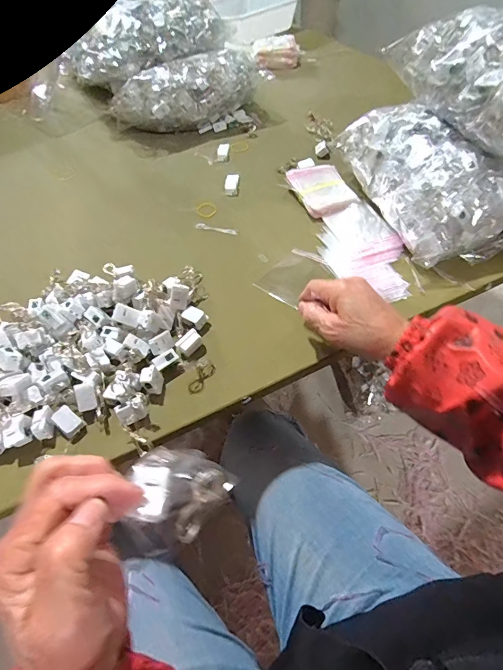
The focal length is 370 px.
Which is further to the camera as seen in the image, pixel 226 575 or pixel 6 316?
pixel 226 575

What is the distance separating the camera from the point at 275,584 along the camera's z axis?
1.322 feet

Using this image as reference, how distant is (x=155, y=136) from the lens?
74.0 centimetres

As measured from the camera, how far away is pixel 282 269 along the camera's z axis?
0.481 m

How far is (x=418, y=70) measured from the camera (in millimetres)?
494

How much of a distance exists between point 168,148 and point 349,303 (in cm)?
55.1

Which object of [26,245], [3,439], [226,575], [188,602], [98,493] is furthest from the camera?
[226,575]

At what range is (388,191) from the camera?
19.21 inches

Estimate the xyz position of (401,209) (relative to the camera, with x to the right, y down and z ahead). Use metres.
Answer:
(0.186, -0.156, 0.463)

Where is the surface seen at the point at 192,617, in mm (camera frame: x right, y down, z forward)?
(-58, 277, 366)

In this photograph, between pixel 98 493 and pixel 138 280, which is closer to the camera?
pixel 98 493

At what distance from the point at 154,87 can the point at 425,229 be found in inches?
21.24

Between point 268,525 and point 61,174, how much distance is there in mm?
666

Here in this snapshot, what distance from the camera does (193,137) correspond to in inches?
28.84

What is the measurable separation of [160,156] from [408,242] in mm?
477

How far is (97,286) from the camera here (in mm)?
446

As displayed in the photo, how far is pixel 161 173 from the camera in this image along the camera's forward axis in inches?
25.18

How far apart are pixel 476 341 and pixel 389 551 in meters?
0.228

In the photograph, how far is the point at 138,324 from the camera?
39.2 centimetres

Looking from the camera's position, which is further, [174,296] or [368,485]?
[368,485]

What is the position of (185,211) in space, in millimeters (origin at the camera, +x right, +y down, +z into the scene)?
(-101, -188, 570)

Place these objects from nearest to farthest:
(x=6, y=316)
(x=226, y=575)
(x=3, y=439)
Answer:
(x=3, y=439) < (x=6, y=316) < (x=226, y=575)

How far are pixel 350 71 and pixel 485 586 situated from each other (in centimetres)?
100.4
